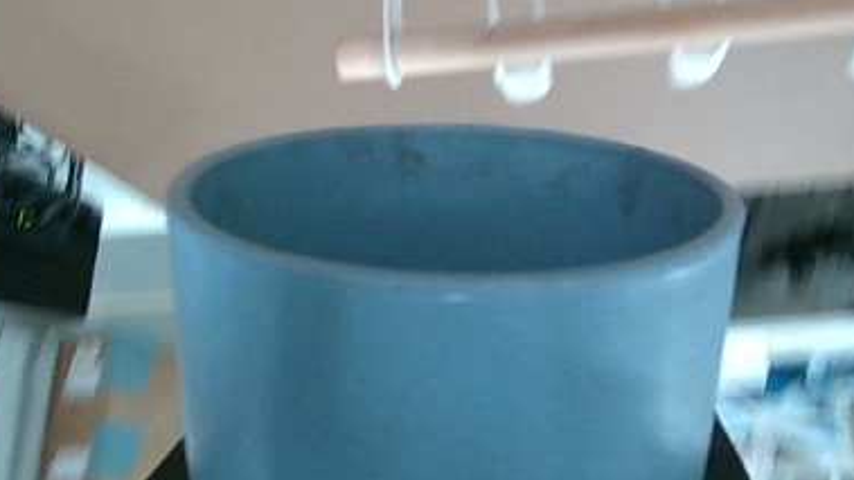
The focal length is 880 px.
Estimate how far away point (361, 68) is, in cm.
28.6
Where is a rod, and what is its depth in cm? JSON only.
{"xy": [735, 21], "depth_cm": 27.3}
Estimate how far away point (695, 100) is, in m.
0.73
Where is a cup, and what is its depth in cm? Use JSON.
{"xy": [454, 377], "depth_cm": 8.9}
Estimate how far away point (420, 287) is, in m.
0.09
